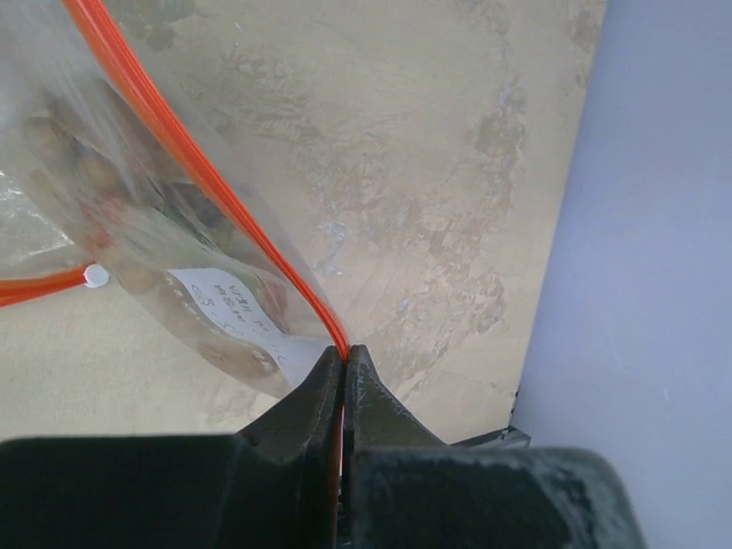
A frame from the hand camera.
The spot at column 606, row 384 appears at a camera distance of 603 mm.
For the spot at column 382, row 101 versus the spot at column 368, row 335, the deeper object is the spot at column 368, row 335.
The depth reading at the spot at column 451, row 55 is 443 mm.
